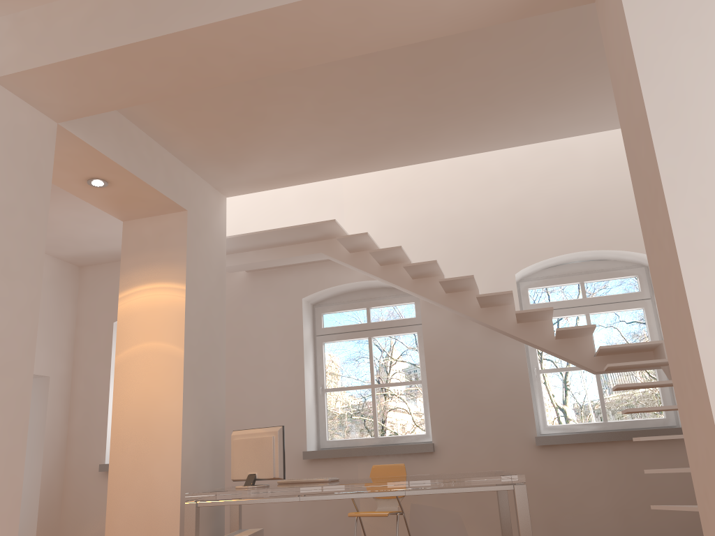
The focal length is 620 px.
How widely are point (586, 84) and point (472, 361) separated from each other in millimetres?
2859

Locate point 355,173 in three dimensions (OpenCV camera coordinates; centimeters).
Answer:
(-2, -86, 565)

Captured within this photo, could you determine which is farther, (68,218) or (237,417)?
(237,417)

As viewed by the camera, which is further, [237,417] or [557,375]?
[557,375]

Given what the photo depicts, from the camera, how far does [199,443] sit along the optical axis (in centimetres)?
493

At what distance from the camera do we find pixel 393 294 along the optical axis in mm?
6927

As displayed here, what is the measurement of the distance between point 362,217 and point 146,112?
116 inches

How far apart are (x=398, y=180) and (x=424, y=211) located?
0.48m

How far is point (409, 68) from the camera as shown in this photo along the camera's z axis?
4163 millimetres

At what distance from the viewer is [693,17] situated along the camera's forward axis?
7.81 feet

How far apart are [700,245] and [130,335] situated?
426cm

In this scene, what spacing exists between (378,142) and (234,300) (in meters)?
2.87

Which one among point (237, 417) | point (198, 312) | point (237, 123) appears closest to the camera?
point (237, 123)

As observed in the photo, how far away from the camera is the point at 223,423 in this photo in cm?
534

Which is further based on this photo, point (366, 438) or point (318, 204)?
point (318, 204)

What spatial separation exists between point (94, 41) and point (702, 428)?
10.8 ft

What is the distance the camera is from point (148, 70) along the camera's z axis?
3.37 m

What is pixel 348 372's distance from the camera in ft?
28.4

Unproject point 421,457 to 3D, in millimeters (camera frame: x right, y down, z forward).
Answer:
(623, 1848, 6037)

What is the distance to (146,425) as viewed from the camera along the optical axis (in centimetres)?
480

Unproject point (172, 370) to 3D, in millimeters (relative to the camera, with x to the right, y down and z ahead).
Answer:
(-1459, 805, 4875)

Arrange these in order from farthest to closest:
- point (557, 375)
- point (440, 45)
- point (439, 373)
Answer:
point (557, 375), point (439, 373), point (440, 45)

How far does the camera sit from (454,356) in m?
6.21
